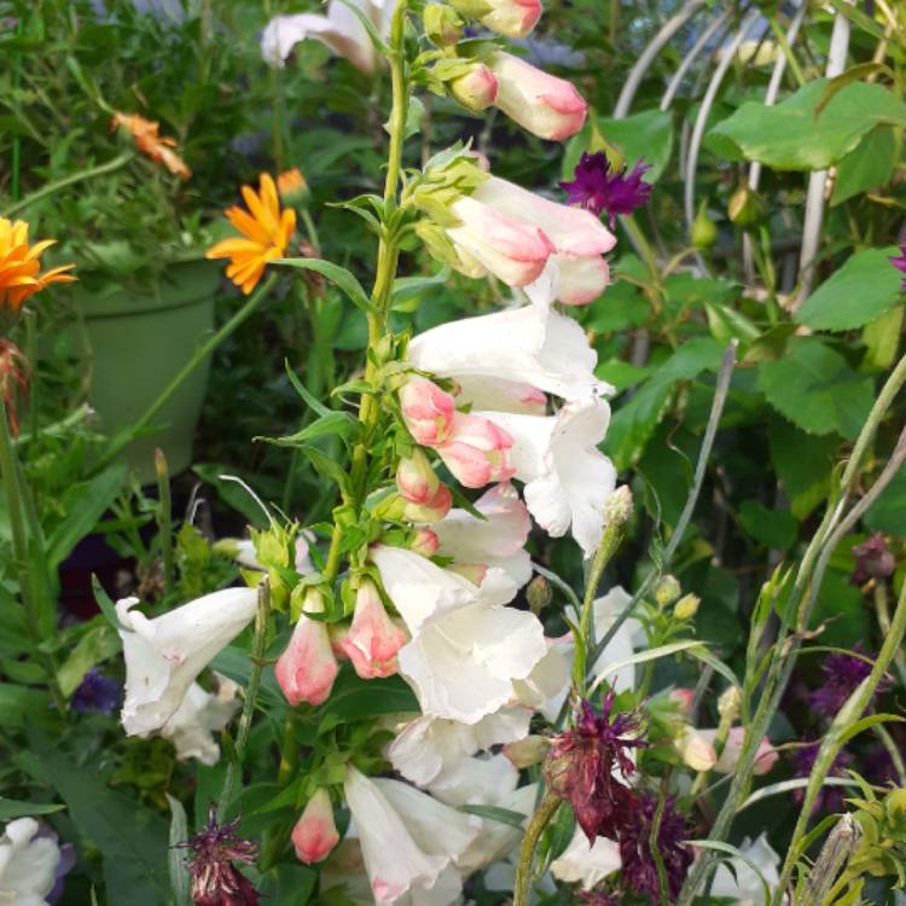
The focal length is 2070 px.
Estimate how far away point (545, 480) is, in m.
0.499
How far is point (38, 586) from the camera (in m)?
0.661
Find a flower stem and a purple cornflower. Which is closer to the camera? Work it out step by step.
Flower stem: at (184, 373), depth ~ 75.9 cm
Purple cornflower: at (594, 766), depth ~ 46.1 cm
Compare the depths: 46.1 < 75.9
Closer to the camera: purple cornflower
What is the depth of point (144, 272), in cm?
86.0
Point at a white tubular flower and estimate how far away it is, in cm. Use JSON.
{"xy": [512, 356], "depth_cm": 51.9}
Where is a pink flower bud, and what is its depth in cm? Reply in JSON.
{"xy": [308, 658], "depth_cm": 52.3}
